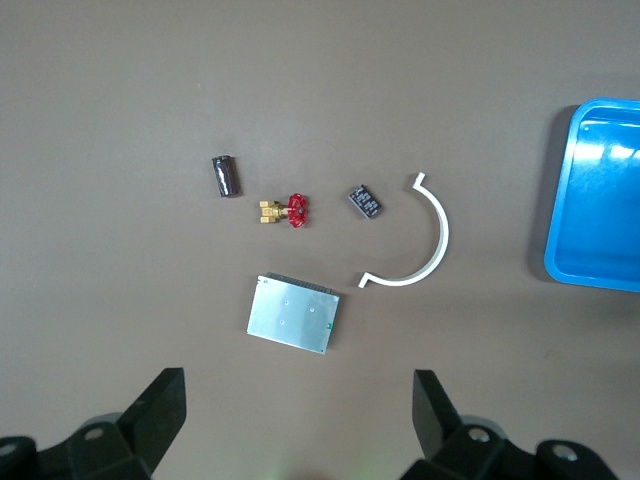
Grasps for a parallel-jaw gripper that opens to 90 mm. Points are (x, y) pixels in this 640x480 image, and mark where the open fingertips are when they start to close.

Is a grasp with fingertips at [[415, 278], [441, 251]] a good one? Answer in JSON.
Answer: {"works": false, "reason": "too_narrow"}

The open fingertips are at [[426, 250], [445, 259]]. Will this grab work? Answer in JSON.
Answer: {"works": true}

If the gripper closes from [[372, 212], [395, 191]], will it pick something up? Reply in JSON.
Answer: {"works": false, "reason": "finger_hits_object"}

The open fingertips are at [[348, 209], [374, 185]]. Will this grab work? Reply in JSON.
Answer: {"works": true}

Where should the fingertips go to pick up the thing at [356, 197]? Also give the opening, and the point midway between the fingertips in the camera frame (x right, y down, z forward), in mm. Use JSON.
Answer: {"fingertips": [[353, 211], [377, 192]], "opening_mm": 47, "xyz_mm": [65, -66, 604]}

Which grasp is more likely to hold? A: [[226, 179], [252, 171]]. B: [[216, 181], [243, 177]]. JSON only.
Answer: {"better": "B", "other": "finger_hits_object"}

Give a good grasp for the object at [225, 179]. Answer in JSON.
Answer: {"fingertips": [[209, 178], [246, 171]]}

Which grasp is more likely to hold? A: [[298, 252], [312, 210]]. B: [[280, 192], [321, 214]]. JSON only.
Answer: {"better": "B", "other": "slips"}

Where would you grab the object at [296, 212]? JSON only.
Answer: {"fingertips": [[285, 210], [312, 209]]}

